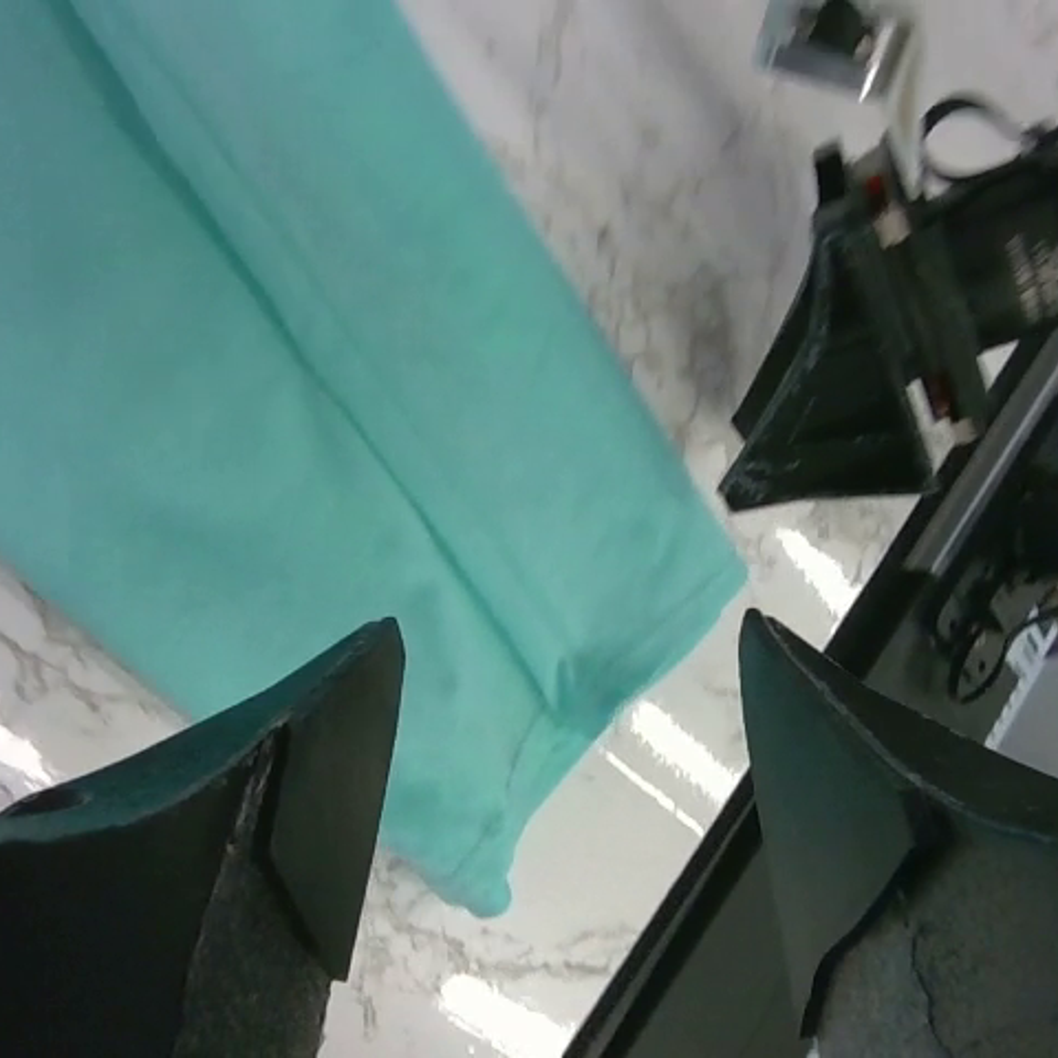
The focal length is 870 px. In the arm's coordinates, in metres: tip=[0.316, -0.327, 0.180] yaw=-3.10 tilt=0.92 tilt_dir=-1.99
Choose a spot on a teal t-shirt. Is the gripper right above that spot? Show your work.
Teal t-shirt: at (254, 375)
Where the gripper would land: (315, 548)
Error right in the picture ≈ -0.019 m
Error up in the picture ≈ 0.060 m
Picture right, in the arm's axes = (cos(yaw), sin(yaw)) = (cos(-3.10), sin(-3.10)) = (-0.999, -0.042)
Picture up, in the arm's axes = (-sin(yaw), cos(yaw)) = (0.042, -0.999)
Move = error right × picture right + error up × picture up = -0.019 × (-0.999, -0.042) + 0.060 × (0.042, -0.999) = (0.022, -0.059) m
Target = tip + move = (0.316, -0.327) + (0.022, -0.059) = (0.338, -0.386) m
Length of the move = √(0.022² + (-0.059)²) = 0.063 m
Lined up (within 0.02 m)? 0.063 ≥ 0.02, so no
